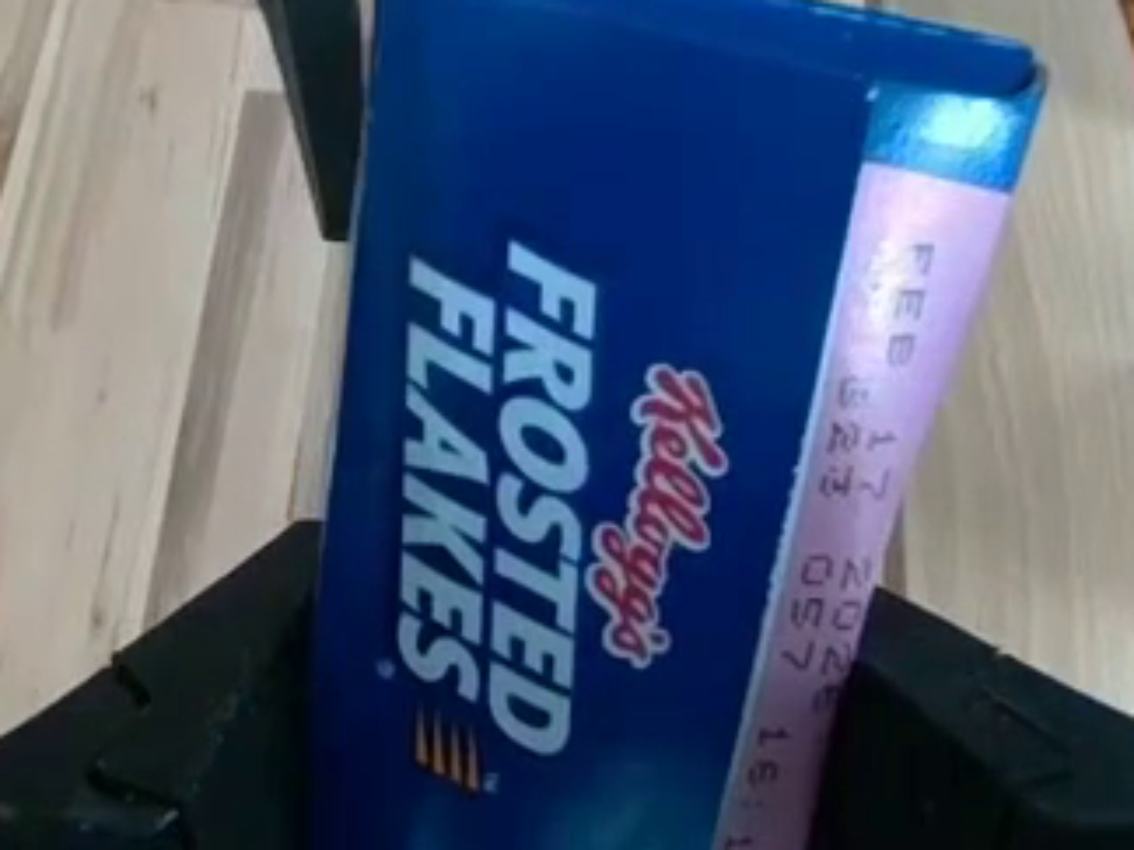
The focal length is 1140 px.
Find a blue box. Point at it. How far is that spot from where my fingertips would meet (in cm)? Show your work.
Where the fingertips would meet: at (534, 562), depth ≈ 10.9 cm
Blue box: at (656, 127), depth ≈ 6.8 cm
Forward = object depth − fingertip depth = 6.8 − 10.9 = -4.1 cm
Right of the fingertips ≈ 0.3 cm
Down from the fingertips ≈ -3.3 cm
Total distance = √(forward² + right² + down²) = √((-4.1)² + 0.3² + (-3.3)²) = 5.3 cm
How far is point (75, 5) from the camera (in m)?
0.48
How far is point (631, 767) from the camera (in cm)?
7.7
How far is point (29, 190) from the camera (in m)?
0.45
